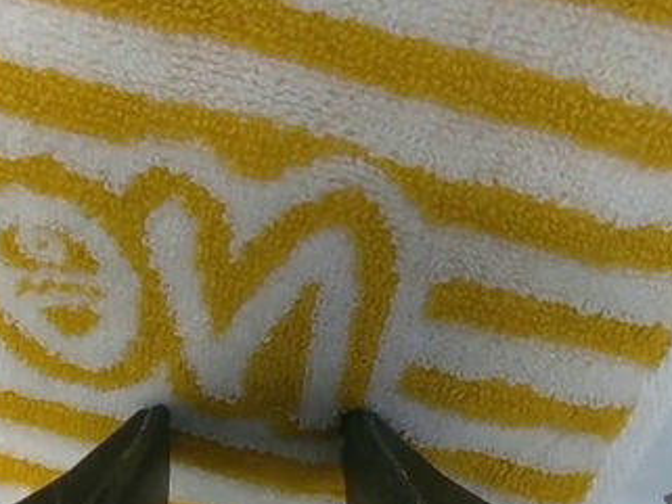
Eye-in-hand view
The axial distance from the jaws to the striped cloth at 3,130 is 2.2 cm.
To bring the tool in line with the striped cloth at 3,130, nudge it left.
